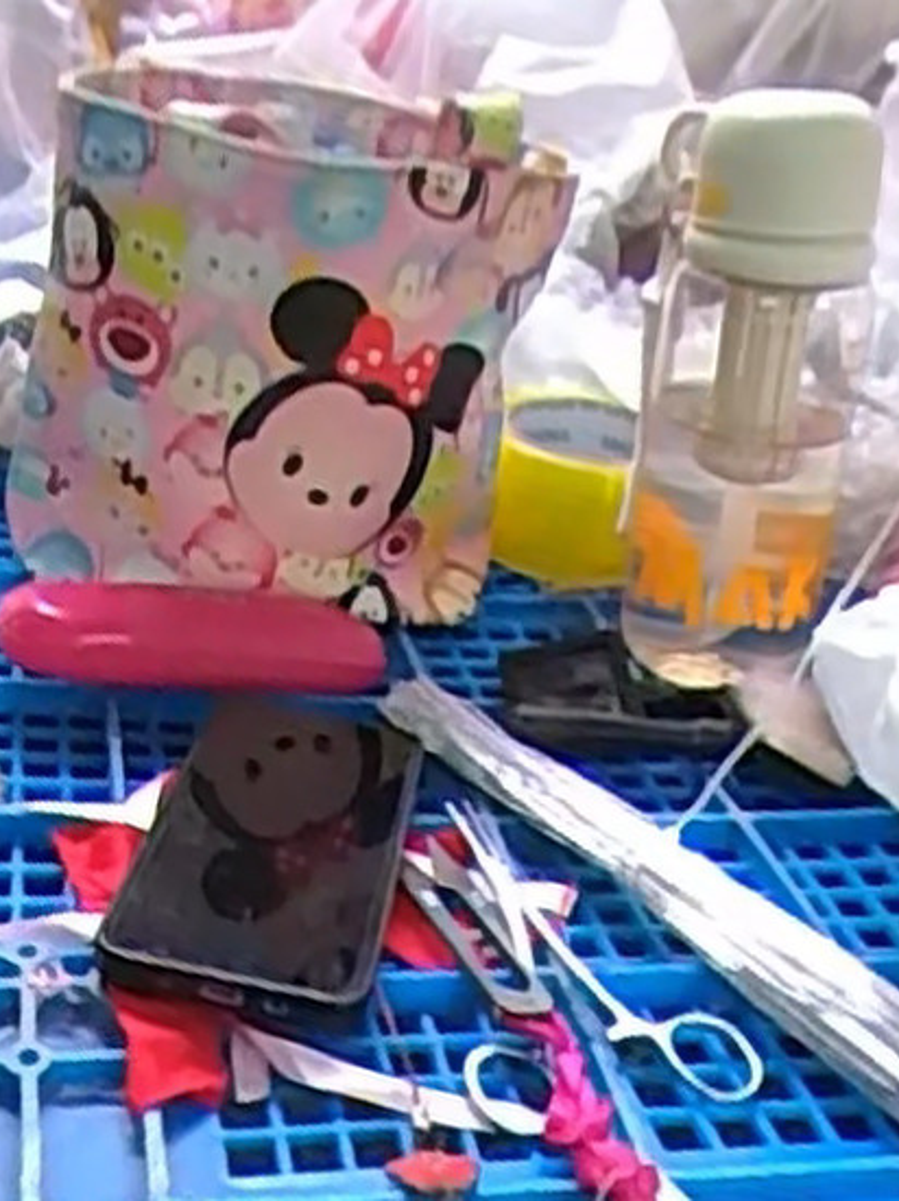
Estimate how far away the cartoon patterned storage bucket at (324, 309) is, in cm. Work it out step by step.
Edges: (324, 86), (259, 590)
Real size ≈ 21.5 cm
Size in the image = √((324 − 259)² + (590 − 86)²) = 508 px
Focal length ≈ 1680 px
Distance from the camera = focal length × real size ÷ size in the image = 1680 × 21.5 ÷ 508 = 71.1 cm
